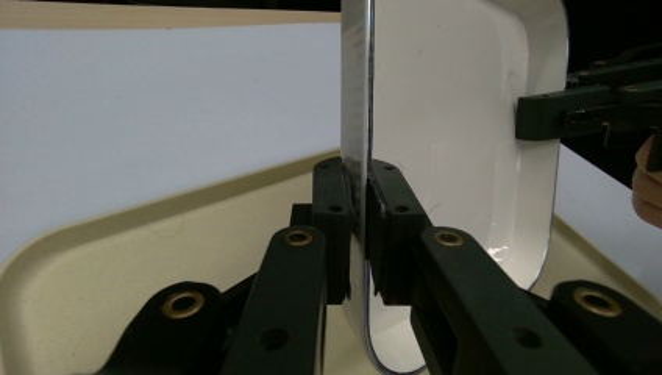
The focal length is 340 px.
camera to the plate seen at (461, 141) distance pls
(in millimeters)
165
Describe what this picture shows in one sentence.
A black gripper pinches the side of a white dish with a dark rim above a cream tray, while a second black gripper reaches in from the right near someone's fingers.
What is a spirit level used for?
It is used to check whether a surface is level or upright.
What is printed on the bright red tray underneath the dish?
The tray underneath is cream, not red, and no print can be seen on it.
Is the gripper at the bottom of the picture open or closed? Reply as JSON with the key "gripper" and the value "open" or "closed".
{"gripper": "closed"}
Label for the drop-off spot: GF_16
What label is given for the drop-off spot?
GF_16
